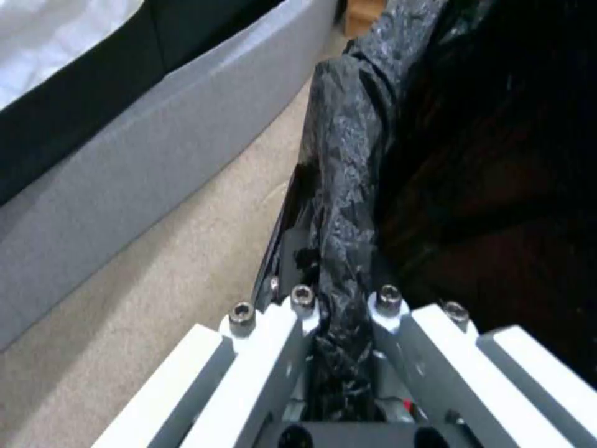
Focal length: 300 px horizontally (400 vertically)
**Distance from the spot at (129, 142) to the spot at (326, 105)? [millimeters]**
455 mm

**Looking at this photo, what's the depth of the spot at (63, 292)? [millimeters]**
493 mm

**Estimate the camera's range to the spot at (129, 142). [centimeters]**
48.2 cm

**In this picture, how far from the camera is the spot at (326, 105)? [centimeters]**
13.0 cm

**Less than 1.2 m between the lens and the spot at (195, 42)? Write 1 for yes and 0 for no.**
1

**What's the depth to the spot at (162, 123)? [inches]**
20.3 in

